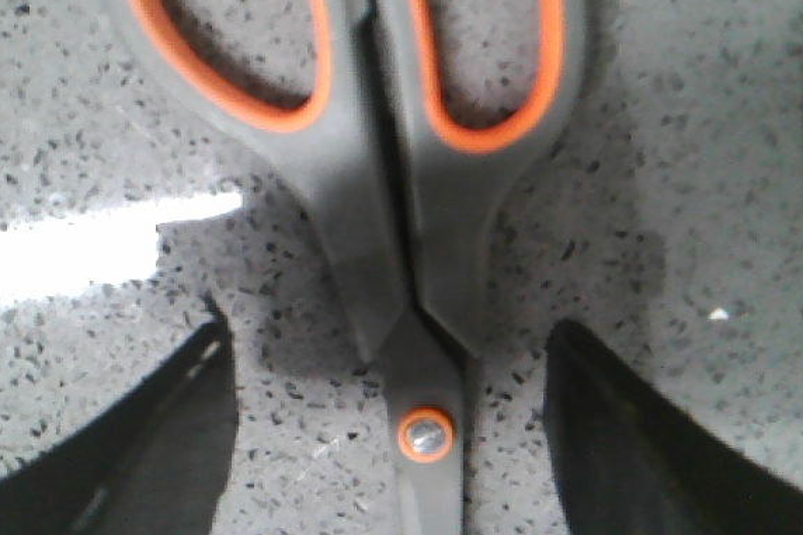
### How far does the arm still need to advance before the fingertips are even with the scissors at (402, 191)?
16 mm.

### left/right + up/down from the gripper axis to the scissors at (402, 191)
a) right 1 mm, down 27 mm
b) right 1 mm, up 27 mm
b)

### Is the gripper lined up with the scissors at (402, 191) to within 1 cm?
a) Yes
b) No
b)

